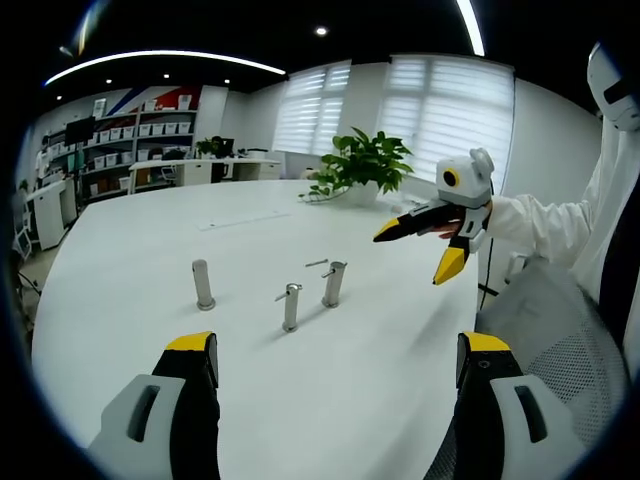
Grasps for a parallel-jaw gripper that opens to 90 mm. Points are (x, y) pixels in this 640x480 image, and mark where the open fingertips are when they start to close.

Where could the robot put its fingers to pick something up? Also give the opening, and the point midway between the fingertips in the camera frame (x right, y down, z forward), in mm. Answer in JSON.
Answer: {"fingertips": [[271, 302], [308, 316]], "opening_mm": 46, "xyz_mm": [-50, 72, 225]}

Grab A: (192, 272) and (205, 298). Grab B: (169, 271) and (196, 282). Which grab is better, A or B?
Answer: A

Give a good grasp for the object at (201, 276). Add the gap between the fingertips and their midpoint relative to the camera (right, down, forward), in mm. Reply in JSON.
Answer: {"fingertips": [[187, 286], [217, 282]], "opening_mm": 41, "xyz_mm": [-163, 50, 223]}

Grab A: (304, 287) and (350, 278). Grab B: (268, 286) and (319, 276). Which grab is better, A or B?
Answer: A

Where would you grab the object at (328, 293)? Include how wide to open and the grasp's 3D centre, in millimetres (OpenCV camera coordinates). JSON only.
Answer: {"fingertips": [[312, 280], [353, 289]], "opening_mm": 56, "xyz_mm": [-2, 55, 282]}

